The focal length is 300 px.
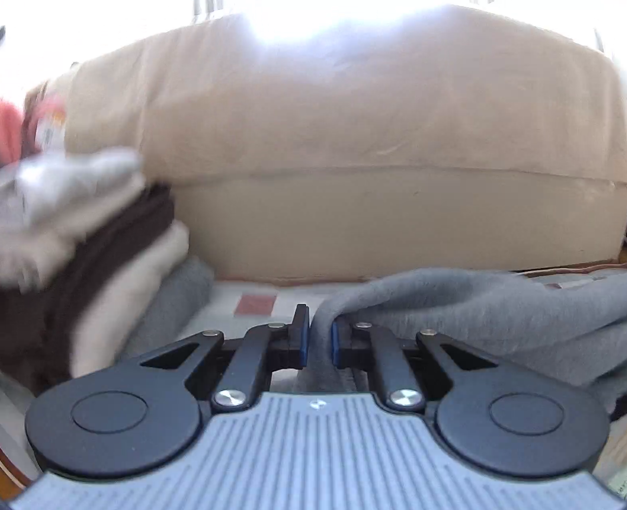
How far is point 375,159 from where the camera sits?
19.62 inches

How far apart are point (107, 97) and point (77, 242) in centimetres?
41.7

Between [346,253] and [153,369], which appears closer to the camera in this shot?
[153,369]

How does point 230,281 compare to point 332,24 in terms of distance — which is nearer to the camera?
point 332,24

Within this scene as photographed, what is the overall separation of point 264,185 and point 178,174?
181 millimetres

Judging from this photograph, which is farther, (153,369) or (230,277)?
(230,277)

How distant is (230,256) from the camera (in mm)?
598

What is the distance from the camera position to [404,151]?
1.597ft

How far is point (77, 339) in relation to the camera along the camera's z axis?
0.832 ft

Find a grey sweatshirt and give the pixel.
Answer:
(473, 310)

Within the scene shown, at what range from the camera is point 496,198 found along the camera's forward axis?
1.659 ft

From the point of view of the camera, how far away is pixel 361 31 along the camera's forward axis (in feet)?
1.339

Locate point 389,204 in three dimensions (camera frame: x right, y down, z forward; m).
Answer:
(0.139, -0.093, 0.529)

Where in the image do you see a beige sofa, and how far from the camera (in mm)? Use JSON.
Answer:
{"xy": [353, 174], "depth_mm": 513}

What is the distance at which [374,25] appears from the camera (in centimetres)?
40.1

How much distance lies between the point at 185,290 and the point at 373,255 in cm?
36.8

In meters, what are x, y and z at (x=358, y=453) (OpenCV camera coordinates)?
(0.009, 0.038, 0.048)

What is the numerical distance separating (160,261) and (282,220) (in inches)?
9.30

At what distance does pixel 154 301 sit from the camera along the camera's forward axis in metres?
0.443
